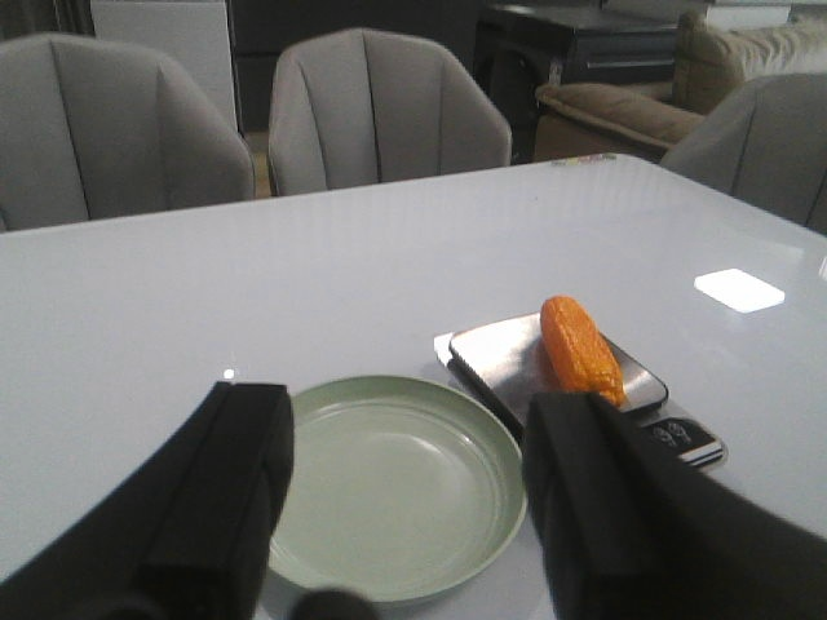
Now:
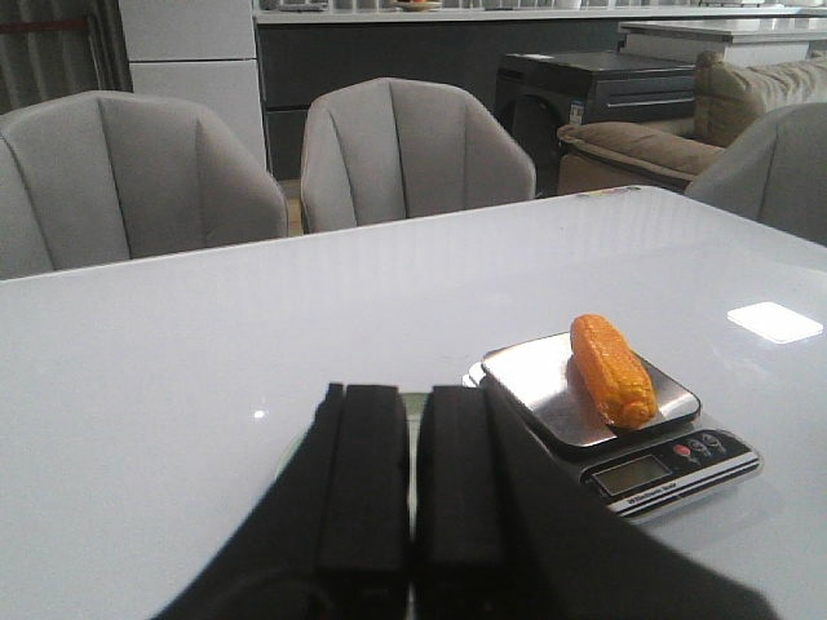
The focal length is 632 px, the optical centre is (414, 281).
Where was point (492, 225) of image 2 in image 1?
[466, 192]
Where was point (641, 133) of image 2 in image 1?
[620, 97]
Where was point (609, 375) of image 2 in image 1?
[577, 363]
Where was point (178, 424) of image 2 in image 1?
[134, 402]
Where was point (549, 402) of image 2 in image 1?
[516, 387]
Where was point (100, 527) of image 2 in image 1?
[49, 514]
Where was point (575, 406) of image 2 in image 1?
[542, 392]
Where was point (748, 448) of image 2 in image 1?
[713, 438]
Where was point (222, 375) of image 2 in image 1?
[182, 349]
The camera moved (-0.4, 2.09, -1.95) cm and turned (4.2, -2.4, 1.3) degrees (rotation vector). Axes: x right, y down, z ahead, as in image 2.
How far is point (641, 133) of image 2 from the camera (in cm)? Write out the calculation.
In image 1: (620, 97)
Lens distortion: small
Corrected for the turn = (620, 97) rotated by (-4.2, 2.4, -1.3) degrees = (642, 139)
Disparity in y = 139 − 133 = 6 px, too small to triangulate
Estimated depth ≈ 176.2 cm
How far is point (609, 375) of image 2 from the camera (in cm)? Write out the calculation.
In image 1: (577, 363)
Lens distortion: small
Corrected for the turn = (577, 363) rotated by (-4.2, 2.4, -1.3) degrees = (610, 408)
Disparity in y = 408 − 375 = 33 px
Pixels from centre = 408 − 281 = 127 px
Depth = (focal length × move down − pixels from centre × move ahead) / disparity = (632 × 2.09 − 127 × (-1.95)) / 33 = (1320.88 − (-247.65)) / 33 = 1568.53 / 33 = 47.5 cm
